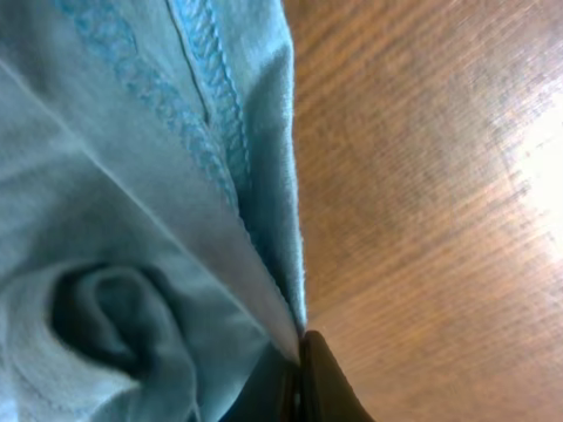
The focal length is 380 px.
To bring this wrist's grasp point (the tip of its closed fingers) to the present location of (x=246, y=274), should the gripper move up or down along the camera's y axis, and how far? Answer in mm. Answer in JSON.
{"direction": "up", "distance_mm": 19}

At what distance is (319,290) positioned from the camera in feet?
0.33

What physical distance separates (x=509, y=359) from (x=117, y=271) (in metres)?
0.11

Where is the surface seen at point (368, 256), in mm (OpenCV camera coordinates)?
(22, 11, 95)

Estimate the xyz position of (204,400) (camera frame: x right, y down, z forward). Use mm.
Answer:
(-22, 53, 108)

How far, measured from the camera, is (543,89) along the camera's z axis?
7.4 cm

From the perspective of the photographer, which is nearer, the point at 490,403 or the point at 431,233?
the point at 431,233

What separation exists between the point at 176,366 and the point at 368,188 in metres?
0.07

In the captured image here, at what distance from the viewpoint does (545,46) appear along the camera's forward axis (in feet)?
0.23

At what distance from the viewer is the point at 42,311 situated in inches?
3.94

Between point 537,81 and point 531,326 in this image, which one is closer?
point 537,81

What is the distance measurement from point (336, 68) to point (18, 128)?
0.230ft

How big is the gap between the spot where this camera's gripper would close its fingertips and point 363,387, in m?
0.04

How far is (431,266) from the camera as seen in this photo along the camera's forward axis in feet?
0.31

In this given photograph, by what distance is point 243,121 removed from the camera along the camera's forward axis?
8.3cm

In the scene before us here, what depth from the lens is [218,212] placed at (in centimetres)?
8.9

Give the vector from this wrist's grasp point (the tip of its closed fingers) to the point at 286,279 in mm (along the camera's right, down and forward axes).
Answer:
(-2, -18, -4)

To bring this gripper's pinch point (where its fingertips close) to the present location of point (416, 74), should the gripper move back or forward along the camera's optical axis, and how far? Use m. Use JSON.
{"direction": "back", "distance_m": 0.019}

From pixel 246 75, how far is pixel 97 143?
0.04 meters

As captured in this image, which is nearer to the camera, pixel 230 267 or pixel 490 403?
pixel 230 267

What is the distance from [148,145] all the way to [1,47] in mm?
33

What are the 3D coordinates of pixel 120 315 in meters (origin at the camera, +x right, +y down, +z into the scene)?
(-0.043, 0.028, 0.104)

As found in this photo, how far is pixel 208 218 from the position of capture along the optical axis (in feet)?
0.29

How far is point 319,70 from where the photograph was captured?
0.08 meters

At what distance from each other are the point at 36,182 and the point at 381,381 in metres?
0.11
